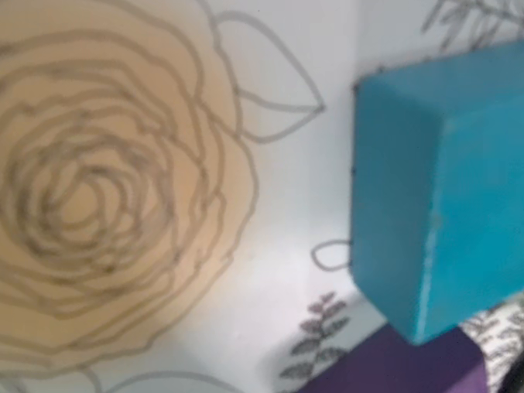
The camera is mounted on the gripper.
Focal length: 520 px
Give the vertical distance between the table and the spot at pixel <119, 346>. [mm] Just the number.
0
